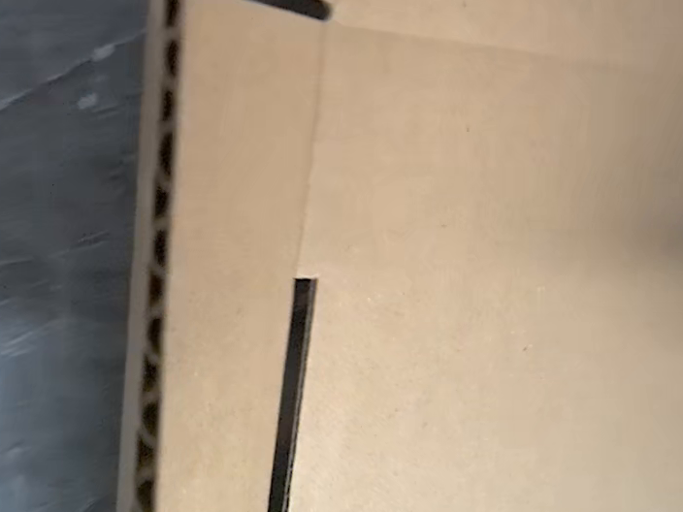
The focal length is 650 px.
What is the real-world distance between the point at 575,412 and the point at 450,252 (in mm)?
80

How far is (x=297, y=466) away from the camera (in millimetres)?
164

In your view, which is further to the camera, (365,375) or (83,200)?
(365,375)

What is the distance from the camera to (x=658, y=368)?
241 millimetres

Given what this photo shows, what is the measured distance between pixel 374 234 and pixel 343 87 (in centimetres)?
3.1

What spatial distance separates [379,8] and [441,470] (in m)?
0.112

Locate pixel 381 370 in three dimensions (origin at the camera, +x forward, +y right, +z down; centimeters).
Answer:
(16.6, 0.8, 2.5)

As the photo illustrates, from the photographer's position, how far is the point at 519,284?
0.184 metres

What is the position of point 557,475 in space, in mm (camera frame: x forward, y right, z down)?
(226, 59, 62)

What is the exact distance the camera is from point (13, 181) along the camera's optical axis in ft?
0.396

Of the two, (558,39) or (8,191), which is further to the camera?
(558,39)

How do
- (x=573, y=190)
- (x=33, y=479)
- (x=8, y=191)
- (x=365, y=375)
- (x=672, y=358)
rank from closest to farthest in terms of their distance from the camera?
(x=8, y=191) → (x=33, y=479) → (x=365, y=375) → (x=573, y=190) → (x=672, y=358)

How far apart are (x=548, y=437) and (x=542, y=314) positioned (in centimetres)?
4.1

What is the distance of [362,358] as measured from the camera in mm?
162

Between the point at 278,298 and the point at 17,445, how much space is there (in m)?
0.068

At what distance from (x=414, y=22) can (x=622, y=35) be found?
6.0 centimetres

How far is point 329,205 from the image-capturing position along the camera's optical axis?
5.86 inches

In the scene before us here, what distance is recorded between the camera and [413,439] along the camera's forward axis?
0.585ft

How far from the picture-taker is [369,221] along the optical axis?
0.153 m

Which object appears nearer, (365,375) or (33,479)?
(33,479)

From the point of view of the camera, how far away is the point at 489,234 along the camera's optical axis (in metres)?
0.172

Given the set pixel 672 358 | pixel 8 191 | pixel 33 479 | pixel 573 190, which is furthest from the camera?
pixel 672 358

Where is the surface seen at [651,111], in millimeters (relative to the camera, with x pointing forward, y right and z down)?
(197, 72, -34)
